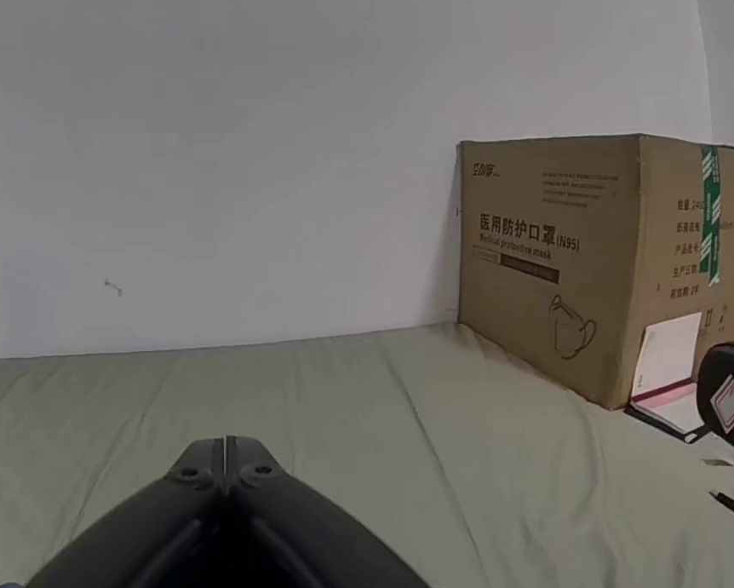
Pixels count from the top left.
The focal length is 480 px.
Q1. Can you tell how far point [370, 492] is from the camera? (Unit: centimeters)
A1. 63.7

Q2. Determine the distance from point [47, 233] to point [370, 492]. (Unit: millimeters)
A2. 897

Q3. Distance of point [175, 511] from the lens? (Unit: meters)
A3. 0.078

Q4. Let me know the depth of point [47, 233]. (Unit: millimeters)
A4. 937

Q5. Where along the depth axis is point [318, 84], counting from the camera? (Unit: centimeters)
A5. 110.0

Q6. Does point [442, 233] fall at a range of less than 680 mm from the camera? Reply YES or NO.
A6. NO

